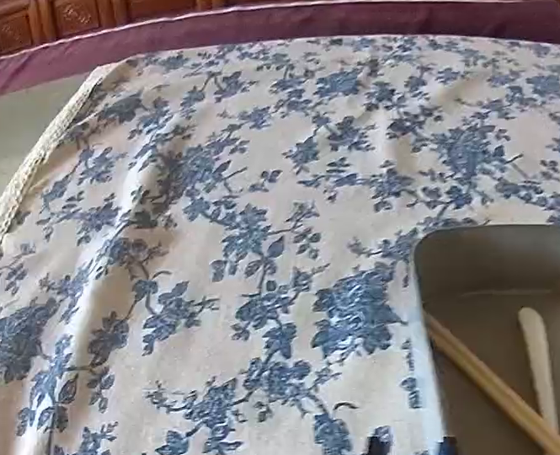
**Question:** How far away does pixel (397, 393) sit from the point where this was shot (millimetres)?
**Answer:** 254

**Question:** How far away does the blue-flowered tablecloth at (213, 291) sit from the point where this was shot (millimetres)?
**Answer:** 328

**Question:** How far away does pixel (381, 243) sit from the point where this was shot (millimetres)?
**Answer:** 341

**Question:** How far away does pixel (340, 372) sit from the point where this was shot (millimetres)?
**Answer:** 269

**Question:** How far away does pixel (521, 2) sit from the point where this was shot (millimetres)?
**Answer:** 1098

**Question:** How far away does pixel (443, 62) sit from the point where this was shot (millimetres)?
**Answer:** 565

